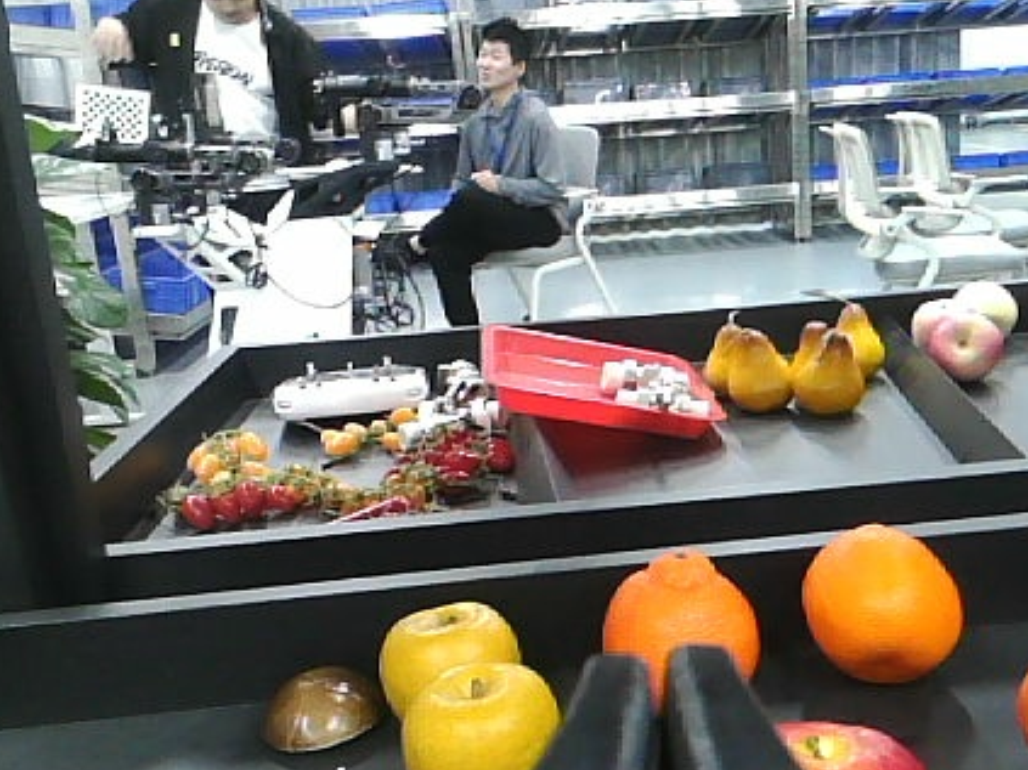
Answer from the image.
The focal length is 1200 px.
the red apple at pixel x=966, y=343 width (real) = 0.08 m
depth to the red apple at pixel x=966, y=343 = 1.34 m
